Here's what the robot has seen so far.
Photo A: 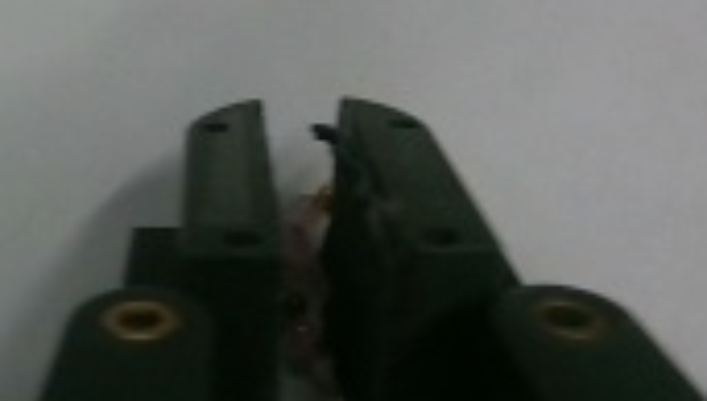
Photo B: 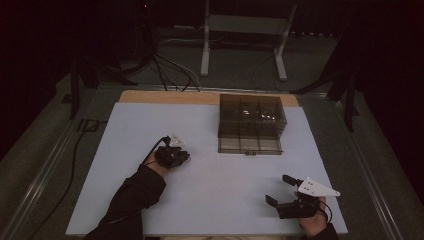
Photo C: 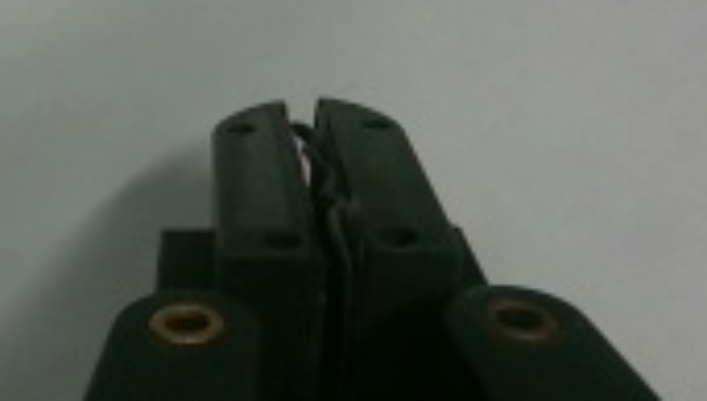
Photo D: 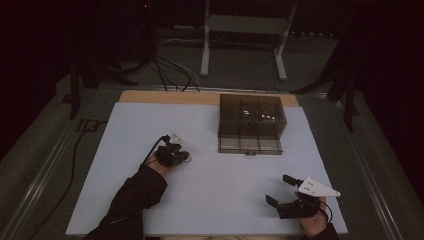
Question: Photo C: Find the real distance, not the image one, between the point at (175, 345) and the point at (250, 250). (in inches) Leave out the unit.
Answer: 0.5

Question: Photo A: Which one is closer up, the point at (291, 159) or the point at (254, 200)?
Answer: point at (254, 200)

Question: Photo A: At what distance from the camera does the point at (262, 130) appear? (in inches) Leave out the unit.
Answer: 3.7

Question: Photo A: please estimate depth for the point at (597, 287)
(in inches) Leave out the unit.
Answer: 4.6

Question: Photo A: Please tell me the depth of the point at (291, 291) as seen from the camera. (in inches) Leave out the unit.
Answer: 3.7

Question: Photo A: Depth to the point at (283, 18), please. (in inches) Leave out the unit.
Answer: 4.9

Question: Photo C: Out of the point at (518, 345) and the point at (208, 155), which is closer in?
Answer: point at (518, 345)

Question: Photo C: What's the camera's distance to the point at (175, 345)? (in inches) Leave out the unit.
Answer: 2.7

